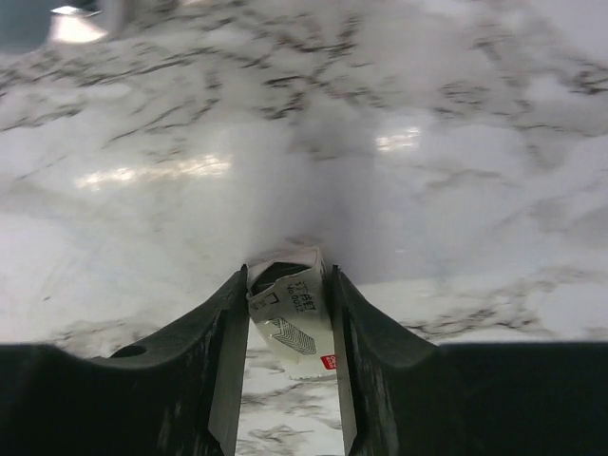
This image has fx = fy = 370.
Work out how far the spot at pixel 436,77 is from the camera's viewpoint. Round it. Reply in plain English.
=> The distance from the camera to the spot at pixel 436,77 is 4 inches.
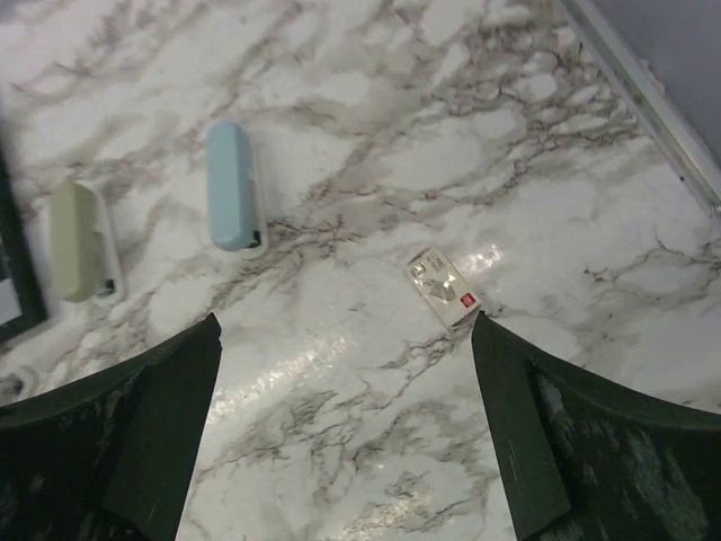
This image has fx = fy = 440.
Work out how far the spot at pixel 73,384 is from the camera's viewpoint. Round it. Reply in plain English.
=> The distance from the camera to the spot at pixel 73,384 is 4 inches.
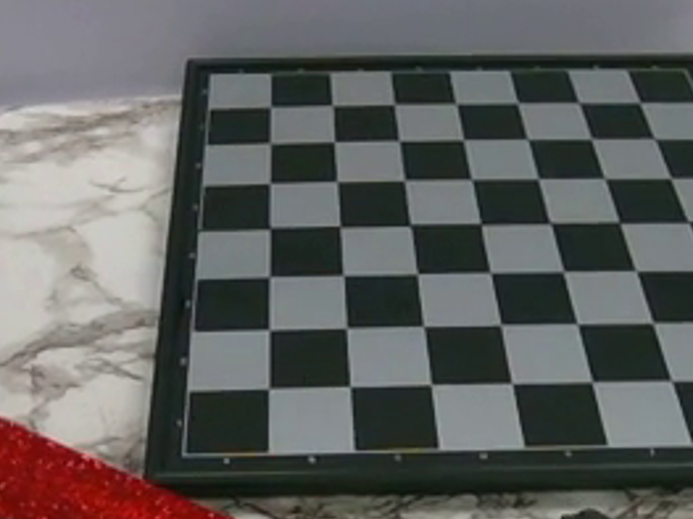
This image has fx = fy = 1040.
Work out how far the spot at pixel 425,507 is from the camera's viewpoint. Round it. Reply in plain English.
=> The distance from the camera to the spot at pixel 425,507 is 17 inches.
